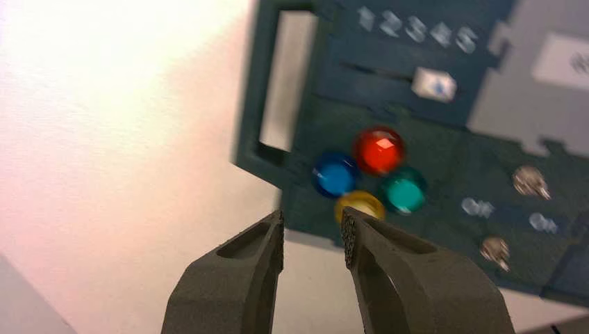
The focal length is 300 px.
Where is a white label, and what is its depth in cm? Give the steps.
Pixel: (561, 69)
Edges: (559, 85), (569, 37)
Size in the image = sqrt((569 - 559)**2 + (85 - 37)**2) = 49 px
Physical size ~ 2.8 cm
Depth = focal length * physical size / size in the image = 300 * 2.8 / 49 = 17.1 cm
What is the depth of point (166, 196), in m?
0.337
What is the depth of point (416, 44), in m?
0.186
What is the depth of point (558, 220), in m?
0.215
